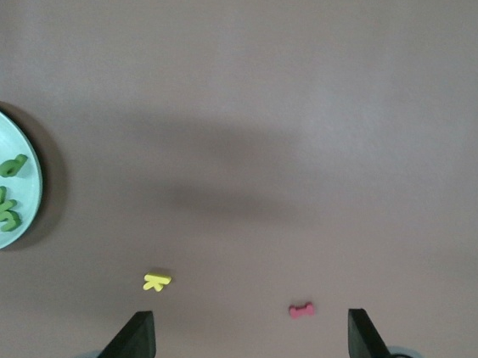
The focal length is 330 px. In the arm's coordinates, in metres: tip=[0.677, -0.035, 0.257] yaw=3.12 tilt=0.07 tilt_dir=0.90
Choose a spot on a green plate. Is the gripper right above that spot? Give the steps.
Green plate: pixel (23, 187)
Spot straight below the gripper: (271, 206)
Error right in the picture ≈ -0.318 m
Error up in the picture ≈ 0.028 m
Picture right, in the arm's axes = (cos(yaw), sin(yaw)) = (cos(3.12), sin(3.12)) = (-1.000, 0.022)
Picture up, in the arm's axes = (-sin(yaw), cos(yaw)) = (-0.022, -1.000)
Move = error right × picture right + error up × picture up = -0.318 × (-1.000, 0.022) + 0.028 × (-0.022, -1.000) = (0.317, -0.035) m
New position = tip + move = (0.677, -0.035) + (0.317, -0.035) = (0.994, -0.070) m
Length of the move = √(0.317² + (-0.035)²) = 0.319 m
Lined up (within 0.02 m)? 0.319 ≥ 0.02, so no
